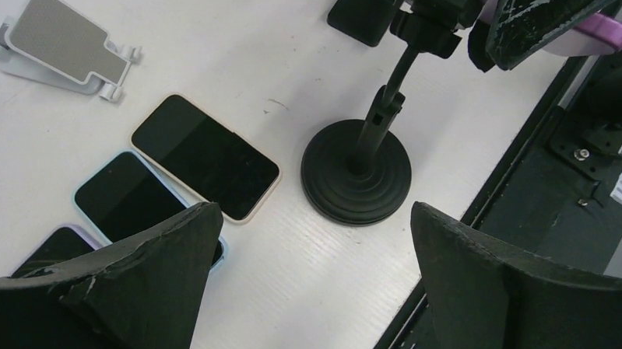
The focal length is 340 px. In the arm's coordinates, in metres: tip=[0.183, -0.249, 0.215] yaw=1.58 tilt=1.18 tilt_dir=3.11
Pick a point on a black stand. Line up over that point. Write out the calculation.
Black stand: at (356, 163)
Where the gripper would land: (298, 247)
Offset right in the picture ≈ 0.052 m
Offset up in the picture ≈ 0.076 m
Picture right, in the arm's axes = (cos(yaw), sin(yaw)) = (cos(1.58), sin(1.58)) = (-0.009, 1.000)
Picture up, in the arm's axes = (-sin(yaw), cos(yaw)) = (-1.000, -0.009)
Move = offset right × picture right + offset up × picture up = 0.052 × (-0.009, 1.000) + 0.076 × (-1.000, -0.009) = (-0.076, 0.051) m
Target = tip + move = (0.183, -0.249) + (-0.076, 0.051) = (0.107, -0.198) m
Length of the move = √((-0.076)² + 0.051²) = 0.092 m
Lined up already (within 0.02 m)? 0.092 ≥ 0.02, so no
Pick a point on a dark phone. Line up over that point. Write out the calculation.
Dark phone: at (65, 245)
Where the gripper would land: (298, 247)
Offset right in the picture ≈ -0.218 m
Offset up in the picture ≈ -0.002 m
Picture right, in the arm's axes = (cos(yaw), sin(yaw)) = (cos(1.58), sin(1.58)) = (-0.009, 1.000)
Picture up, in the arm's axes = (-sin(yaw), cos(yaw)) = (-1.000, -0.009)
Move = offset right × picture right + offset up × picture up = -0.218 × (-0.009, 1.000) + (-0.002) × (-1.000, -0.009) = (0.004, -0.218) m
Target = tip + move = (0.183, -0.249) + (0.004, -0.218) = (0.187, -0.467) m
Length of the move = √(0.004² + (-0.218)²) = 0.218 m
Lined up already (within 0.02 m)? 0.218 ≥ 0.02, so no
